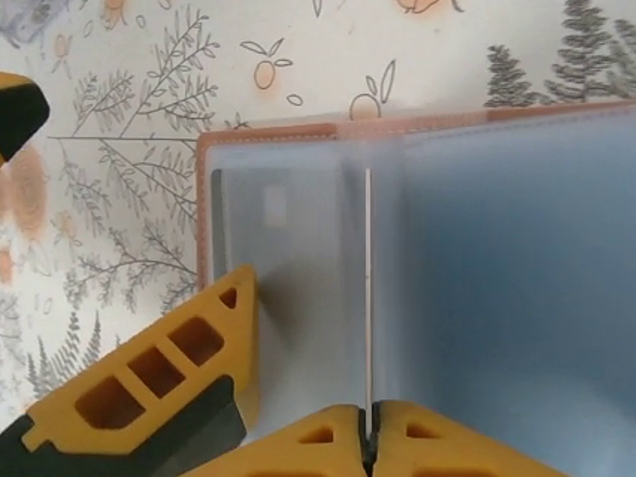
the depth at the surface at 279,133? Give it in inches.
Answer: Somewhere near 6.4 in.
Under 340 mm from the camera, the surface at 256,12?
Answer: yes
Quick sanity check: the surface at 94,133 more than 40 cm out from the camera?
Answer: no
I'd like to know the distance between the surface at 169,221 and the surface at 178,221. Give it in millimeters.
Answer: roughly 5 mm
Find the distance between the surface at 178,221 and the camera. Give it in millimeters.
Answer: 207 mm, roughly.
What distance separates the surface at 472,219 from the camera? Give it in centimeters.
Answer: About 12.0 cm.
